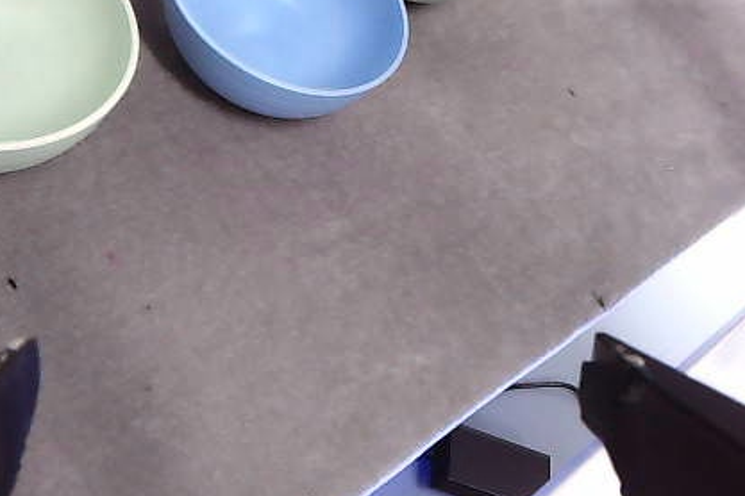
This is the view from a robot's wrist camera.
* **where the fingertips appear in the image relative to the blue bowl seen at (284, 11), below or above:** Below
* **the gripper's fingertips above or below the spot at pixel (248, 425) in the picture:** Above
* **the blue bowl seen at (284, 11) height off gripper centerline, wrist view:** Up 0.009 m
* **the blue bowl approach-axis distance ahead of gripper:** 0.371 m
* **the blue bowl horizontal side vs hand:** Left
